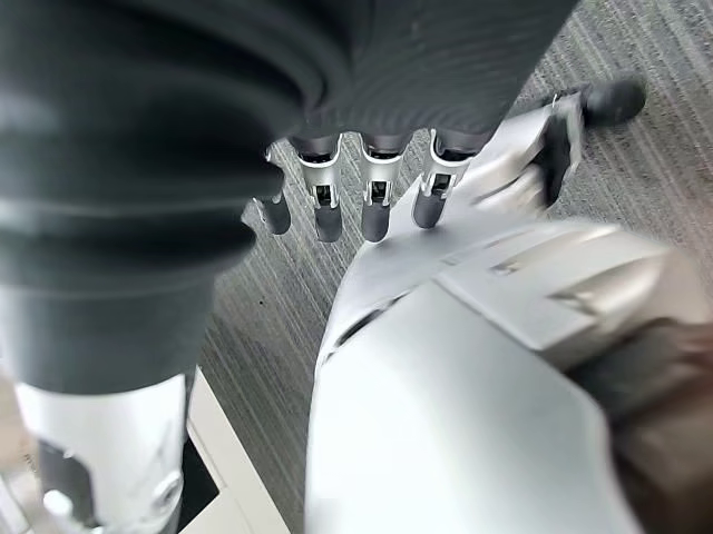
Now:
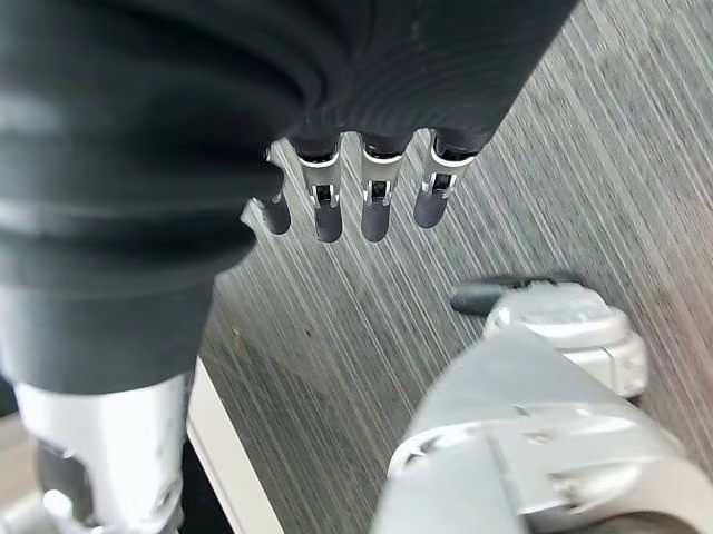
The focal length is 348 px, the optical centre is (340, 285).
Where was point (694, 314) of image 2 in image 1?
hidden
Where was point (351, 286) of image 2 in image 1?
[289, 257]
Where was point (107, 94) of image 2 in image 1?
on the gripper
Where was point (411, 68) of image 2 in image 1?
on the gripper
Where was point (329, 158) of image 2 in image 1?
on the gripper
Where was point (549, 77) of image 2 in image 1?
hidden
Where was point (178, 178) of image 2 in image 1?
on the gripper
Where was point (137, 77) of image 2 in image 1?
on the gripper
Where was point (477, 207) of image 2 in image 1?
hidden
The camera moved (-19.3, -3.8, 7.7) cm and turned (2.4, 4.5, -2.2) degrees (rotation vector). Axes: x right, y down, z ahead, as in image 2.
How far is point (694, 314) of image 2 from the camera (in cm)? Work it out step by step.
Same point in image 1: hidden, so can't triangulate
Estimated depth ≈ 49.4 cm
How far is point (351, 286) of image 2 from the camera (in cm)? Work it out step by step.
Same point in image 1: (289, 257)
Lens distortion: small
With the camera's turn undone = (289, 257) rotated by (-2.4, -4.5, 2.2) degrees = (262, 269)
Parallax in x = 262 - 351 = -89 px
Pixels from centre = 262 - 340 = -78 px
Depth = (focal length × move right - pixels from centre × move ahead) / parallax = (348 × (-19.3) - (-78) × 7.7) / (-89) = (-6716.4 - (-600.6)) / (-89) = -6115.8 / (-89) = 68.7 cm
